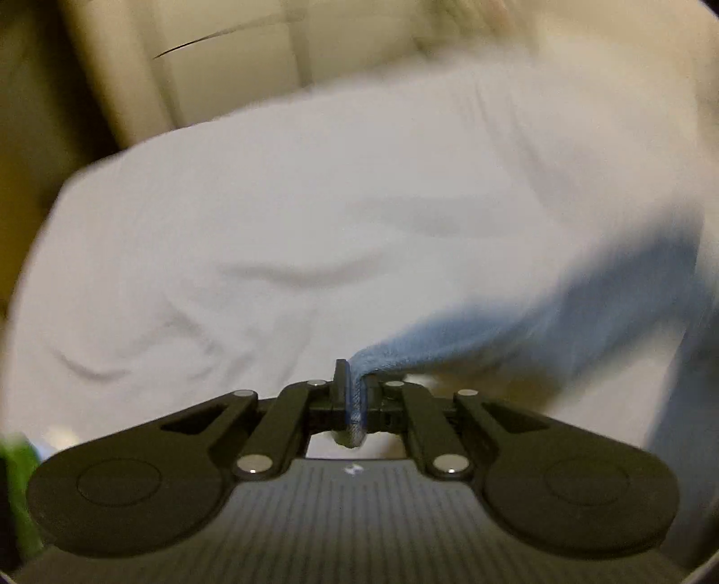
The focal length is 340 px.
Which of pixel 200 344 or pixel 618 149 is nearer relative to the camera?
pixel 200 344

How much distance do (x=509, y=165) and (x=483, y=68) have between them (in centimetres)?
64.1

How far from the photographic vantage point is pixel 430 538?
4.4cm

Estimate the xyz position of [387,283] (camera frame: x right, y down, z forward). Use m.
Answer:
(0.042, -0.022, 0.487)

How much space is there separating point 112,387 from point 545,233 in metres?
0.758

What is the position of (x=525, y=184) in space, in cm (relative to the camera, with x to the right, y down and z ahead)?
(35.2, -23.9, 61.7)

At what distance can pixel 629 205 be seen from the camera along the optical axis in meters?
0.531

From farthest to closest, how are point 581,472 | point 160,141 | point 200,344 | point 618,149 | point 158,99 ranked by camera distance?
point 158,99, point 160,141, point 618,149, point 200,344, point 581,472

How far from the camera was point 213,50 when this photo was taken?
129.2cm

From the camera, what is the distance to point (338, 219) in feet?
1.822

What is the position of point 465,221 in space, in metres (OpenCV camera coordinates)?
(0.188, -0.135, 0.560)

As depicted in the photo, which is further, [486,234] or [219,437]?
[486,234]

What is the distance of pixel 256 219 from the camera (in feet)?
1.844

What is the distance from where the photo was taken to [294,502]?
0.173 ft

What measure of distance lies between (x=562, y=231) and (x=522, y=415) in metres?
0.582

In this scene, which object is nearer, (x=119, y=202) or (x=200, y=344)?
(x=200, y=344)

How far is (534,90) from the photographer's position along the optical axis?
31.71 inches

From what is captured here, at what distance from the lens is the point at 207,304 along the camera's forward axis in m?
0.464

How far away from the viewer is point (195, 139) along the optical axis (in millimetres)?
804

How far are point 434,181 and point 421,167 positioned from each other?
5.2 cm

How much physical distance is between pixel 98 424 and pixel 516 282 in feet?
2.165

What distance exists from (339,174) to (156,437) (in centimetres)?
63.2

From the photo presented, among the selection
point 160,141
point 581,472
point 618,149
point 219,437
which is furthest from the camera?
point 160,141
